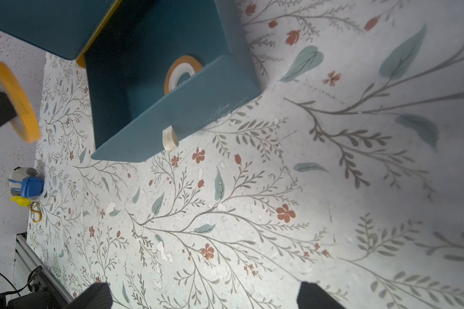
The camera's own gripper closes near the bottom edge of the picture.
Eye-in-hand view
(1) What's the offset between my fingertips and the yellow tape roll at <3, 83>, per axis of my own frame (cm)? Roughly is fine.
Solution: 15 cm left, 8 cm up and 10 cm forward
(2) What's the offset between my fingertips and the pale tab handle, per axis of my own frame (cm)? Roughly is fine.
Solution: 4 cm left, 3 cm up and 14 cm forward
